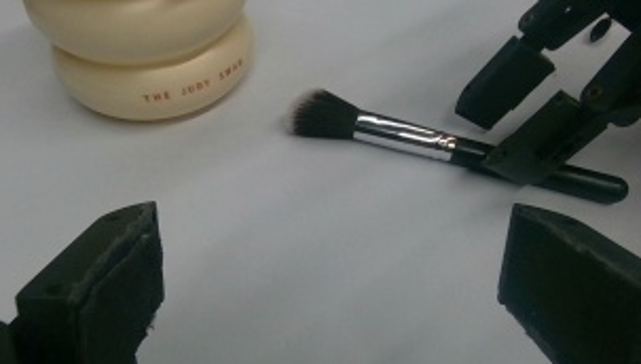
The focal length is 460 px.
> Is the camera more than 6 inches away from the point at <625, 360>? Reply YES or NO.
NO
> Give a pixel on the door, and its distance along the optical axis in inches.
not visible
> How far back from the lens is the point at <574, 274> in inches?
3.1 inches
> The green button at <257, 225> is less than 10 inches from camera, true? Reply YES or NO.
not in frame
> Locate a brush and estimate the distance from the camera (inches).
<436, 142>, 8.6 inches
